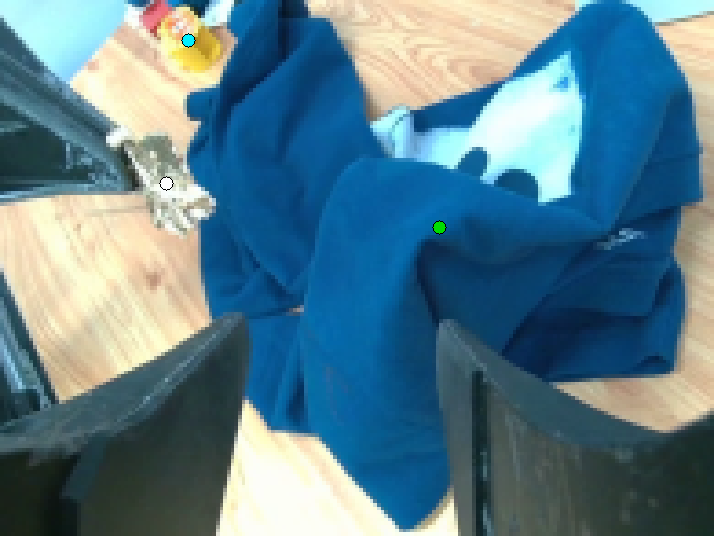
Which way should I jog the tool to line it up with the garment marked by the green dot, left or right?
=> Right.
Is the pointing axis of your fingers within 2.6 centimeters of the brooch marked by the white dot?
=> No.
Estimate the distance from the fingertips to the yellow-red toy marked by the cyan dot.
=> Roughly 41.7 centimeters.
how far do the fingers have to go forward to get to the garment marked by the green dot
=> Roughly 4.1 centimeters.
